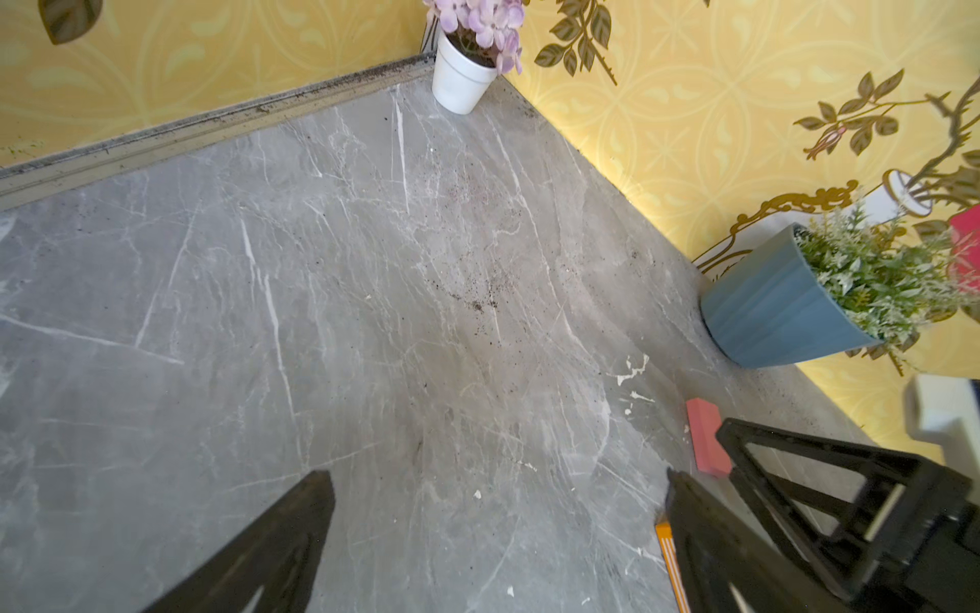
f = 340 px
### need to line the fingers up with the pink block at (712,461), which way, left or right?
right

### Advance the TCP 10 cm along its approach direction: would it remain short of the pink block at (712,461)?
Yes

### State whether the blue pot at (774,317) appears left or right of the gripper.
right

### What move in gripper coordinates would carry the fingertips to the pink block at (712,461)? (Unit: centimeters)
right by 19.7 / down by 17.4 / forward by 14.9

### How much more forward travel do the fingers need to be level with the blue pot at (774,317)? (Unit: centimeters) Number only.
24.6

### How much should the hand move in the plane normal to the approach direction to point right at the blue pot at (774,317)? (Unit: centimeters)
right by 29.3 / down by 9.2

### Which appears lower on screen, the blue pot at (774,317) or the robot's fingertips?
The robot's fingertips

